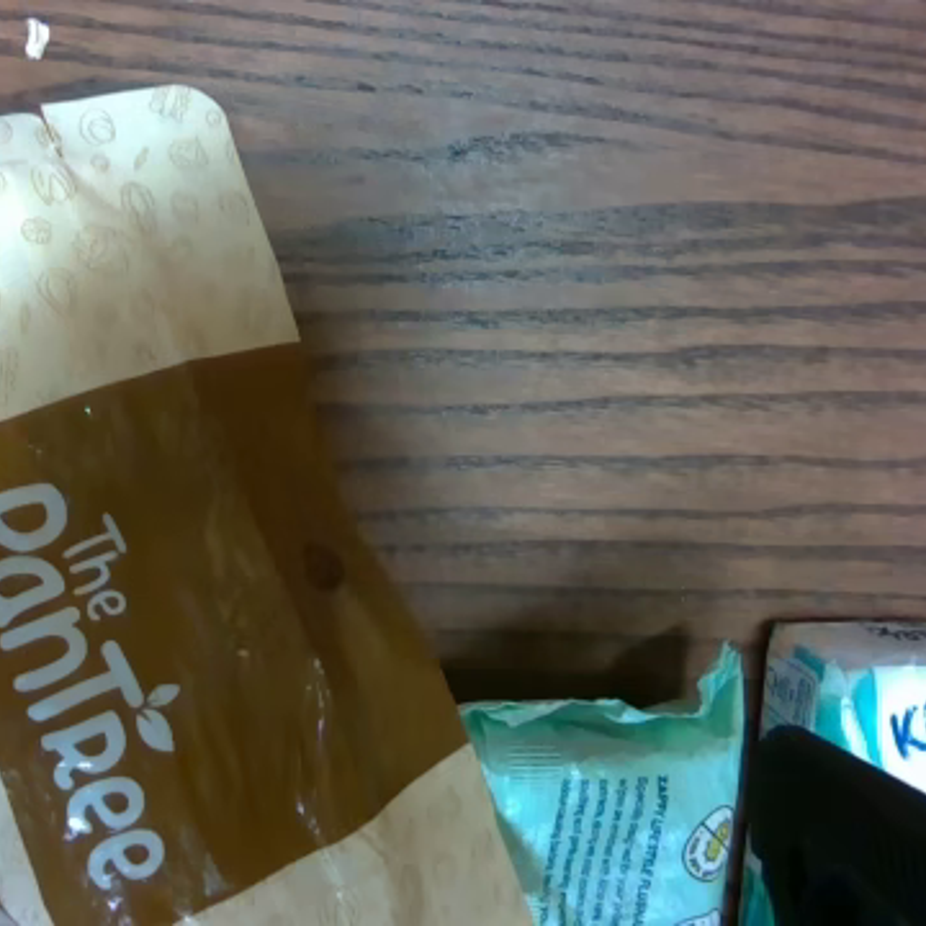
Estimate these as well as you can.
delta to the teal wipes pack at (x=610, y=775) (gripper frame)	Right: 41 millimeters, down: 28 millimeters, forward: 26 millimeters.
